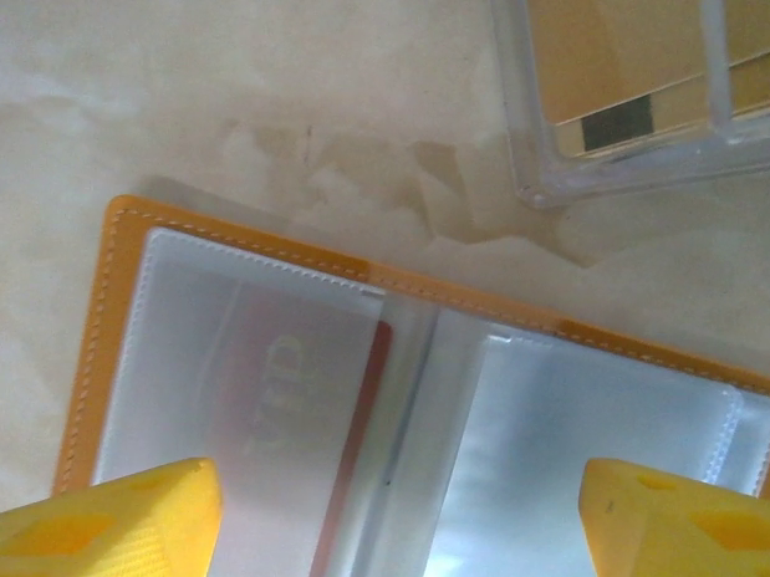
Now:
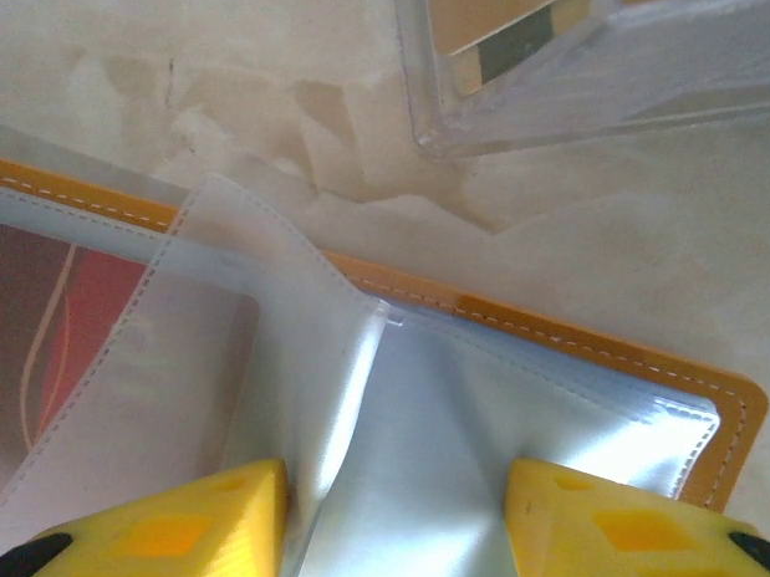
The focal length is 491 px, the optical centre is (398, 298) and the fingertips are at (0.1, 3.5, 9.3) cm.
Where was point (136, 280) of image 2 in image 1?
[289, 309]
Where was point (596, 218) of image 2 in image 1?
[674, 252]
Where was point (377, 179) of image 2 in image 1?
[484, 223]
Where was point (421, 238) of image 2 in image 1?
[522, 271]
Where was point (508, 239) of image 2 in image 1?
[598, 271]
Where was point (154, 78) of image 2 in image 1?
[295, 143]
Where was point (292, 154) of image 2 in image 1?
[411, 203]
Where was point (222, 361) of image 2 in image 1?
[362, 375]
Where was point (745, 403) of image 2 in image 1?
out of view
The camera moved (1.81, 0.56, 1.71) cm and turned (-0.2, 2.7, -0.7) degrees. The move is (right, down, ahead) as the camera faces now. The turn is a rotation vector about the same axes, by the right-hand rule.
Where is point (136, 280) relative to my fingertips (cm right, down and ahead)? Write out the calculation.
In image 1: (289, 309)
Lens distortion: small
Without the rotation = (289, 309) rotated by (0.2, -2.7, 0.7) degrees = (264, 306)
Disparity in x = 264 - 136 = 128 px
Pixels from centre = 264 - 398 = -134 px
Depth = (focal length × move right - pixels from centre × move ahead) / disparity = (491 × 1.81 - (-134) × 1.71) / 128 = (888.71 - (-229.14)) / 128 = 1117.85 / 128 = 8.7 cm
Right of the camera = (x - centre x) × depth / focal length = (136 - 398) × 8.7 / 491 = -4.6 cm
Down from the camera = (y - centre y) × depth / focal length = (280 - 298) × 8.7 / 491 = -0.3 cm
Offset = (right, down, depth) - fingertips = (-4.6, -0.3, 8.7) - (0.1, 3.5, 9.3) = (-4.7, -3.8, -0.6) cm
Between the fingers? no
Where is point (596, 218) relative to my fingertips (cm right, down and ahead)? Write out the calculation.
In image 1: (674, 252)
Lens distortion: small
Without the rotation = (674, 252) rotated by (0.2, -2.7, 0.7) degrees = (645, 255)
Disparity in x = 645 - 596 = 49 px
Pixels from centre = 645 - 398 = 247 px
Depth = (focal length × move right - pixels from centre × move ahead) / disparity = (491 × 1.81 - 247 × 1.71) / 49 = (888.71 - 422.37) / 49 = 466.34 / 49 = 9.5 cm
Right of the camera = (x - centre x) × depth / focal length = (596 - 398) × 9.5 / 491 = 3.8 cm
Down from the camera = (y - centre y) × depth / focal length = (218 - 298) × 9.5 / 491 = -1.5 cm
Offset = (right, down, depth) - fingertips = (3.8, -1.5, 9.5) - (0.1, 3.5, 9.3) = (3.7, -5.0, 0.2) cm
Between the fingers? no
